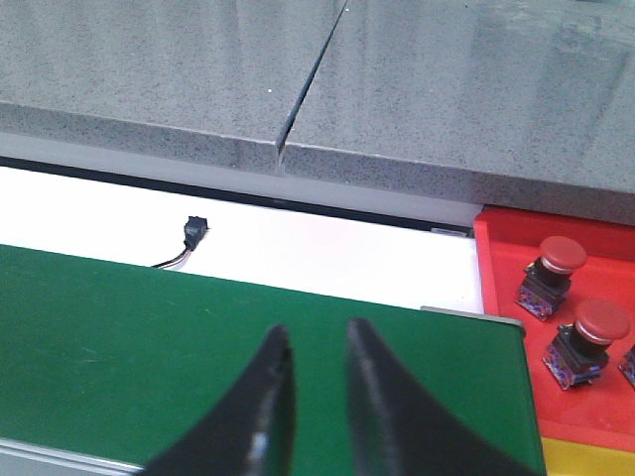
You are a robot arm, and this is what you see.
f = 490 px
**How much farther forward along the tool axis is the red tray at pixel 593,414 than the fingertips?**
218 millimeters.

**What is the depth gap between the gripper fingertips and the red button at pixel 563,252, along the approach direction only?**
289 millimeters.

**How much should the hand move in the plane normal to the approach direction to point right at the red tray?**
Right by 217 millimeters, down by 205 millimeters.

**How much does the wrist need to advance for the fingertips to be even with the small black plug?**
387 millimeters.

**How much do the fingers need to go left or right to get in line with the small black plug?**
Left by 130 millimeters.

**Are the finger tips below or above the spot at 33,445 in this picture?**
Above.

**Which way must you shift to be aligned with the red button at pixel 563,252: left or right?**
Right.

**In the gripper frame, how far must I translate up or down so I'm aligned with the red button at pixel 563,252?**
Down by 97 millimeters.

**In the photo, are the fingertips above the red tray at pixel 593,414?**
Yes.

